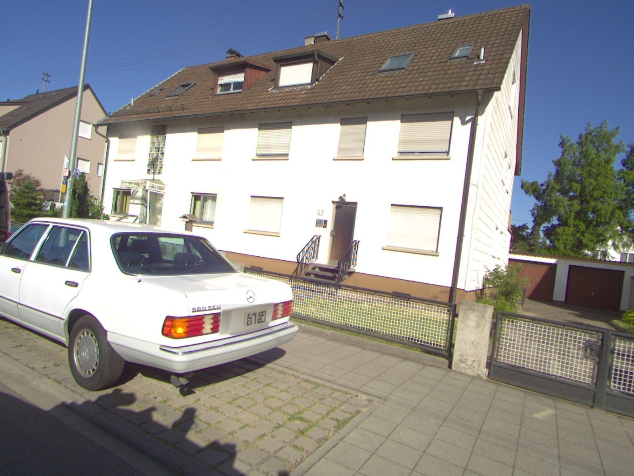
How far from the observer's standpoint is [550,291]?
74.0ft

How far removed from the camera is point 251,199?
1499 centimetres

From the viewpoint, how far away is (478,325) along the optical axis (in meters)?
5.12

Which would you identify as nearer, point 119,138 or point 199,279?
point 199,279

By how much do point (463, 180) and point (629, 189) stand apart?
32.3m

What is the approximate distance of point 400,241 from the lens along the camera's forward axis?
39.2ft

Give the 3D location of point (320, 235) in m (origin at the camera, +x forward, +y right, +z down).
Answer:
(13.27, 0.09, -0.06)

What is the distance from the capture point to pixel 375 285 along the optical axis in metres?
12.2

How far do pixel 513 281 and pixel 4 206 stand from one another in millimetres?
12687

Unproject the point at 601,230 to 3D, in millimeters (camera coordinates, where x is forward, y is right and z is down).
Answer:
(33714, 23932, -587)

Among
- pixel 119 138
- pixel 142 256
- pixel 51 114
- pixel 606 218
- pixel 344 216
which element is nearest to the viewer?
pixel 142 256

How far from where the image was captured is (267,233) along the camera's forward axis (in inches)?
571

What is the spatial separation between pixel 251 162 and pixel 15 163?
20.6 metres

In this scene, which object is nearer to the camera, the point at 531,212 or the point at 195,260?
the point at 195,260

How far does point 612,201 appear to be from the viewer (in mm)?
34678

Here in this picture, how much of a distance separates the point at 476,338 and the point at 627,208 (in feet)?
127

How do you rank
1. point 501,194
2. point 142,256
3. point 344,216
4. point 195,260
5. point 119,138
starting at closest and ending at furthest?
point 142,256 → point 195,260 → point 344,216 → point 501,194 → point 119,138

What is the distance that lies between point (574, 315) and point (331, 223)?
11190 mm

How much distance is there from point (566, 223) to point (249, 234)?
106 feet

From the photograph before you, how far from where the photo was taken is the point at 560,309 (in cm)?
1912

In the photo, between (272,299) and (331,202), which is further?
(331,202)

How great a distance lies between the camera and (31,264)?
411 centimetres

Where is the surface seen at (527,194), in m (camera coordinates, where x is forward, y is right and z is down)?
(38.61, 20.35, -4.07)
